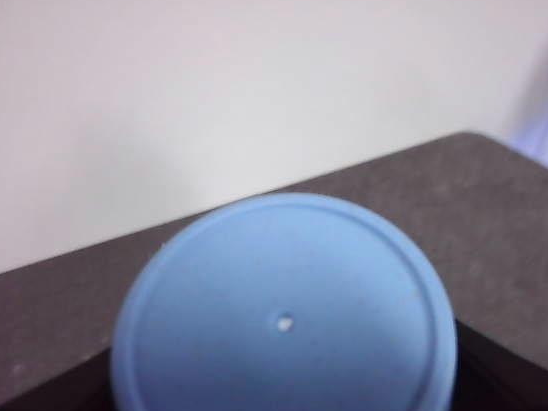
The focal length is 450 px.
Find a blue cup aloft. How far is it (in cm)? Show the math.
Location: (286, 335)
Edges: (116, 329), (454, 329)
Size in pixels = 454 - 116 = 338 px
Real size ≈ 6.0 cm
Depth = focal length × real size / size in pixels = 450 × 6.0 / 338 = 8.0 cm
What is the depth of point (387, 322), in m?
0.081
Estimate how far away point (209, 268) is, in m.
0.088
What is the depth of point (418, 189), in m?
0.875
